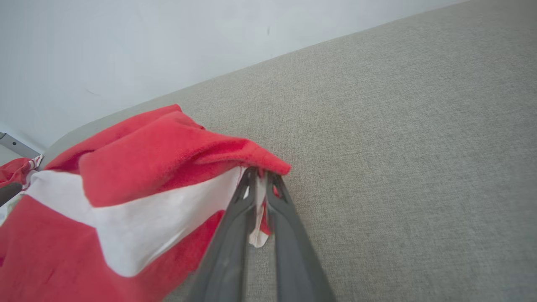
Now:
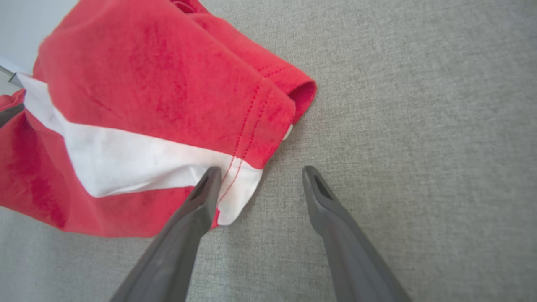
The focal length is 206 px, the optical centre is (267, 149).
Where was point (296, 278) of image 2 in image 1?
out of view
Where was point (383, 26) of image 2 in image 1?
[307, 163]
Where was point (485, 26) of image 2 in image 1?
[366, 170]
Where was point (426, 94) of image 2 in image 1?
[328, 219]
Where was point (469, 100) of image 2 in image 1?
[353, 225]
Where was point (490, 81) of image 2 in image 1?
[365, 212]
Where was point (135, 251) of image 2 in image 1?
out of view
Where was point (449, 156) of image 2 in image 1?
[339, 266]
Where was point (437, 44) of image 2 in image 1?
[337, 181]
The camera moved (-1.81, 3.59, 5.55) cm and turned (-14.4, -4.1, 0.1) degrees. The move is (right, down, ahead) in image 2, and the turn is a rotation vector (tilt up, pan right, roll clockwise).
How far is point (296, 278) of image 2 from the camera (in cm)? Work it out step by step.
Match in image 1: out of view, so can't triangulate
Depth ~ 8.7 cm
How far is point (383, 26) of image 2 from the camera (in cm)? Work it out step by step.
Match in image 1: (307, 163)
Lens distortion: small
Without the rotation = (307, 163) rotated by (14.4, 4.1, -0.1) degrees = (323, 110)
Parallax in y = 110 - 26 = 84 px
Pixels from centre = 110 - 149 = -39 px
Depth = (focal length * move down - pixels from centre * move ahead) / parallax = (206 * 3.59 - (-39) * 5.55) / 84 = (739.54 - (-216.45)) / 84 = 955.99 / 84 = 11.4 cm
